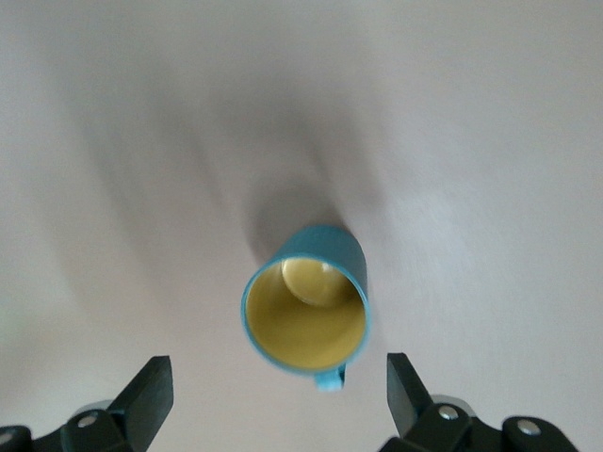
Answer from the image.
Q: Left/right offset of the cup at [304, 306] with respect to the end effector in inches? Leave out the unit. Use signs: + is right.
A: 0.5
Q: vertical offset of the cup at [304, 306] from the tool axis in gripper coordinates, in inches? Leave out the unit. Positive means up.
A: -0.8
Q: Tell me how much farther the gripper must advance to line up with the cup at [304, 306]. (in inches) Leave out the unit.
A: 5.2
